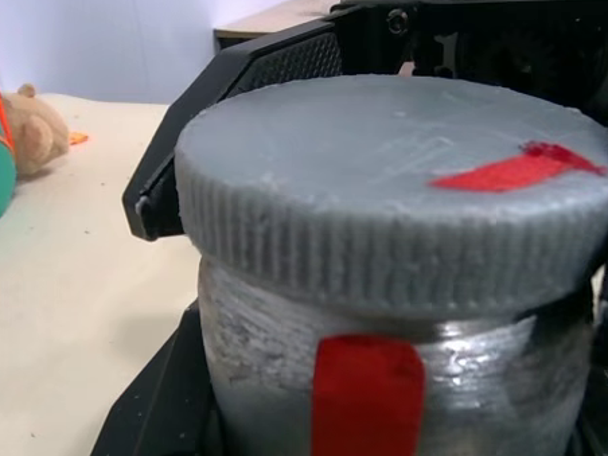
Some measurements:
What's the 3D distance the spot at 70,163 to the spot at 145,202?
43.8 centimetres
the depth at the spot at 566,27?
10.3 centimetres
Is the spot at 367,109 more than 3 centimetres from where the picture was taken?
yes
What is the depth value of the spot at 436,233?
5.1 centimetres
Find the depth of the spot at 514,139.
6.2 centimetres
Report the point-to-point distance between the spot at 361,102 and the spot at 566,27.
5.7 centimetres
